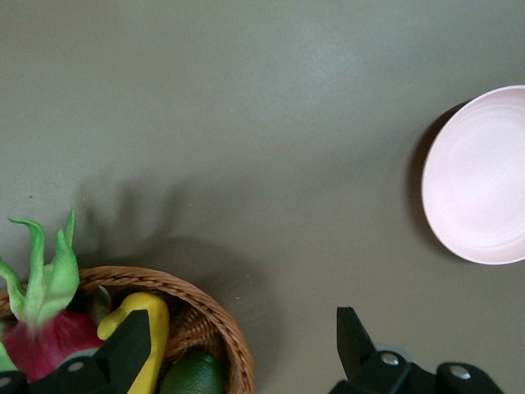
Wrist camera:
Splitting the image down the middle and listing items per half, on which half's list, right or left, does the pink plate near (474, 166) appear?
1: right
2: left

1

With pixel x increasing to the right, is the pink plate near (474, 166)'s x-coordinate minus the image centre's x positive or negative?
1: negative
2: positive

2

